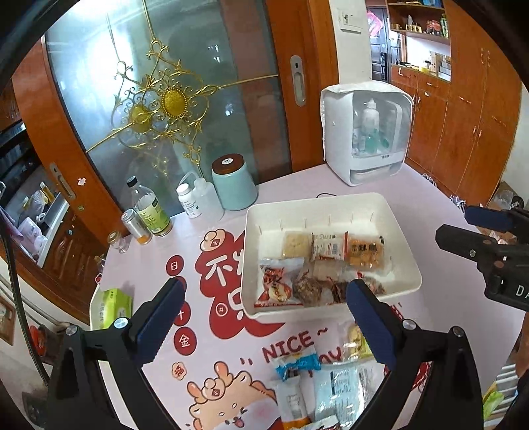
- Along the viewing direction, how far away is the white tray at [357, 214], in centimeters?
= 45.7
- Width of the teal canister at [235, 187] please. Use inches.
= 3.9
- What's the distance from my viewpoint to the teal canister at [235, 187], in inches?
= 20.6
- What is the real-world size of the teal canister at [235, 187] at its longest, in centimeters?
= 15.5
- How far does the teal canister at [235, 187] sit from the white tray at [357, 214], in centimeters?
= 31.4
